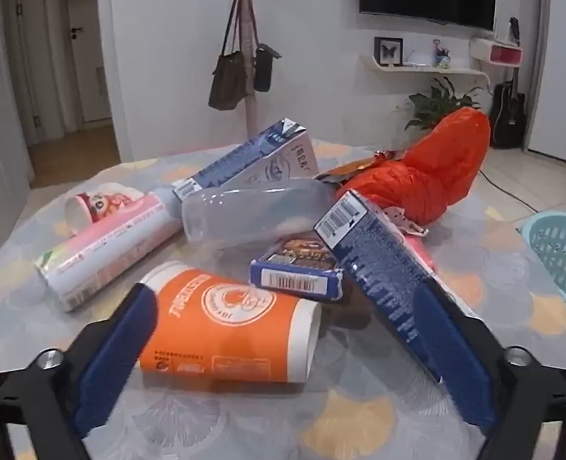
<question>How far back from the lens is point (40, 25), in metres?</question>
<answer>Looks like 2.157 metres.</answer>
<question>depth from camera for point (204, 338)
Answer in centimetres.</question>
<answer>Looks like 20.1 centimetres.</answer>
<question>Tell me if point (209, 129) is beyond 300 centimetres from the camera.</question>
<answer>Nope.</answer>
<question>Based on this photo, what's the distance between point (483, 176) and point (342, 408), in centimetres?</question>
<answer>Just about 217.7 centimetres.</answer>
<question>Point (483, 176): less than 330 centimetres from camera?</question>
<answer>Yep.</answer>
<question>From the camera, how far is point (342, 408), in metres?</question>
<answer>I'd say 0.204 metres.</answer>
